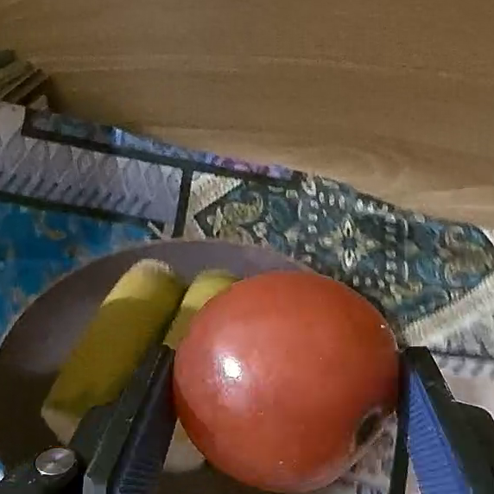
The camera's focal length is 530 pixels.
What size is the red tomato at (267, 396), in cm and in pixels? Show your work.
Physical size ≈ 4.5 cm
Edges: (215, 466), (350, 289)
Size in the image = √((350 − 215)² + (466 − 289)²) = 223 px
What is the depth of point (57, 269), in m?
0.345
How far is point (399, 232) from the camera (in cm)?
33.3
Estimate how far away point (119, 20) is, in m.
0.340
